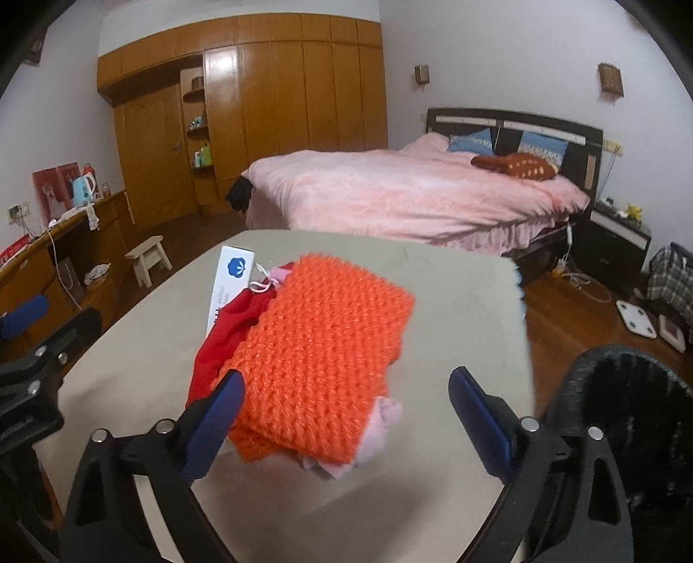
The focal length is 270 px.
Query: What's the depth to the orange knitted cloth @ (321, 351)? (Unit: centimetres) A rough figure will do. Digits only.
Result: 16
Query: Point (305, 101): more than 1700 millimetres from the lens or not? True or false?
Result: true
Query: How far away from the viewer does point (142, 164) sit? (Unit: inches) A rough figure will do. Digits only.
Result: 94
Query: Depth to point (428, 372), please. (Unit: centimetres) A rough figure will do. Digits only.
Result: 23
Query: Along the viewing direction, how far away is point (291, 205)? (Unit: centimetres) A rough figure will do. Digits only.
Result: 72
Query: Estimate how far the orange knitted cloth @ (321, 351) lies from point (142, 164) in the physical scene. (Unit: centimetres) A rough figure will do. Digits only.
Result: 386
